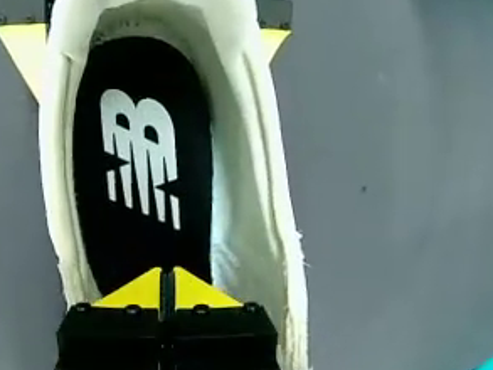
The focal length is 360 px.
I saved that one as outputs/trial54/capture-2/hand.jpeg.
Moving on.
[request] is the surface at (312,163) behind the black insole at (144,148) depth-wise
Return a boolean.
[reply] True
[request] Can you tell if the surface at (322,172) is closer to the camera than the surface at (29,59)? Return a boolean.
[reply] False
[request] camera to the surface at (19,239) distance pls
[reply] 0.157 m
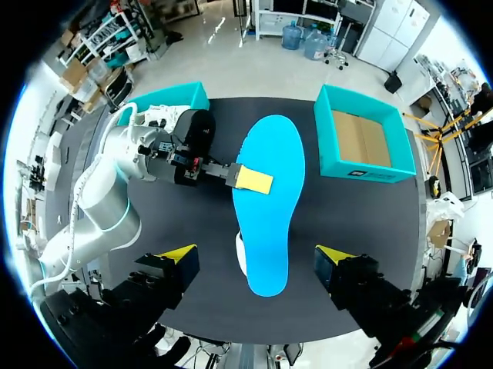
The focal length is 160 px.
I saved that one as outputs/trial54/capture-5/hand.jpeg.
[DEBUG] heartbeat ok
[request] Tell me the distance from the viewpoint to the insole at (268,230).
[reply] 0.200 m
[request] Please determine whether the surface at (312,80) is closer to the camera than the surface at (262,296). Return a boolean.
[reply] False
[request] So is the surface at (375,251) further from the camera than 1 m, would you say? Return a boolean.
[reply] False
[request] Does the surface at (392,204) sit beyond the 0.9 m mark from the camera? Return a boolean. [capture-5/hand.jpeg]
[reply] False
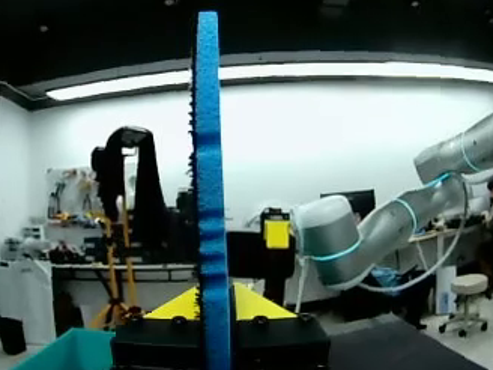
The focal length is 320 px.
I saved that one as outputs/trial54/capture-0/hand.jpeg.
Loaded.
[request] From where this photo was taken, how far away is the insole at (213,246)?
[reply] 0.075 m
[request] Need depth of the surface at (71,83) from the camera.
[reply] 2.864 m
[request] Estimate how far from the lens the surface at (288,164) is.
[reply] 3.213 m
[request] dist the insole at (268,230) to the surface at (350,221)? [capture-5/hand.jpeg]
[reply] 0.426 m
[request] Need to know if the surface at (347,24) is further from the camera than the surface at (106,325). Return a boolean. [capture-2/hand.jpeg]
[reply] True
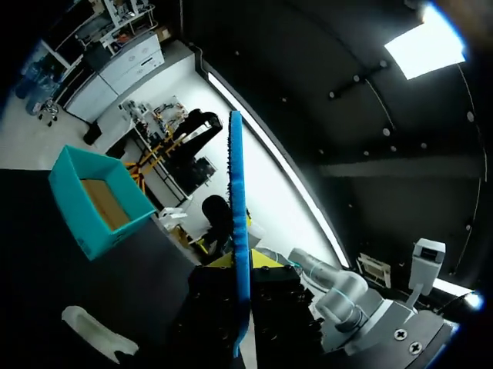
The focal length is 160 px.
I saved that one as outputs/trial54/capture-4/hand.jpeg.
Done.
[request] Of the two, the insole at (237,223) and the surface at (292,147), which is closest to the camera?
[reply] The insole at (237,223)
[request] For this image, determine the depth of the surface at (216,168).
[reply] 2.851 m
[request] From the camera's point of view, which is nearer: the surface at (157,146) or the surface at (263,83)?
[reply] The surface at (157,146)
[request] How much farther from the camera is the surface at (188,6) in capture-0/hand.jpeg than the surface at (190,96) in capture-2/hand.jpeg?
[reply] 2.806 m
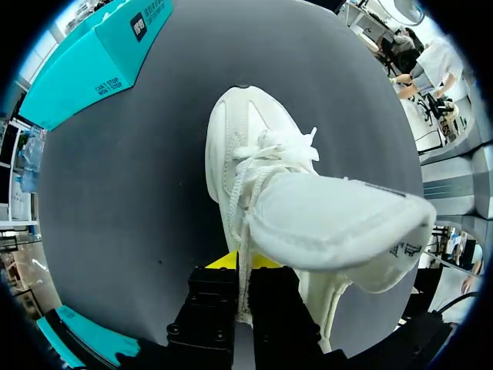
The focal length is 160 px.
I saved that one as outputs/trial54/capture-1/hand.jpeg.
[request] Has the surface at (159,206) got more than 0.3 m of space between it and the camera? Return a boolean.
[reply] False
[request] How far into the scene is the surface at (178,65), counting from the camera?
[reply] 0.189 m
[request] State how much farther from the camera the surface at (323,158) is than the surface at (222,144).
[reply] 0.078 m
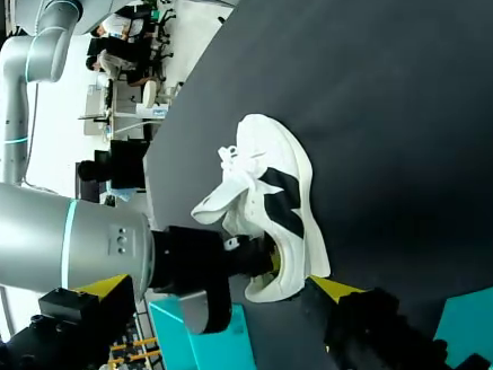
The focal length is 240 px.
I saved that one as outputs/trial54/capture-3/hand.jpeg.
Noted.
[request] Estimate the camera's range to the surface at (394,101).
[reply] 0.237 m
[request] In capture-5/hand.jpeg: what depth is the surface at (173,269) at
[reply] 0.068 m
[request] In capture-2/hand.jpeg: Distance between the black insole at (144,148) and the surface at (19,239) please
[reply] 0.093 m
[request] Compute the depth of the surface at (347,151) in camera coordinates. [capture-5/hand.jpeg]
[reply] 0.528 m
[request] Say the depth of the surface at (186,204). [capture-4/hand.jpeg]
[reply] 2.998 m
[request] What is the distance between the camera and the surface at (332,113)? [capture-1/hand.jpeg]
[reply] 0.208 m
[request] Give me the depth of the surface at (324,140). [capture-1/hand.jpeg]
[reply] 0.200 m
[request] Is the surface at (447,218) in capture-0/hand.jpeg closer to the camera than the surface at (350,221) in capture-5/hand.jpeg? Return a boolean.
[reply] False
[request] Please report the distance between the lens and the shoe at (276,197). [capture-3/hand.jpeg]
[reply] 0.317 m
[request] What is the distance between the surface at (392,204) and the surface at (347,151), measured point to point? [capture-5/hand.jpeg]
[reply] 0.300 m
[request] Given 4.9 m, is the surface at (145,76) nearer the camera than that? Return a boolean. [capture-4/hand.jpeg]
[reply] True
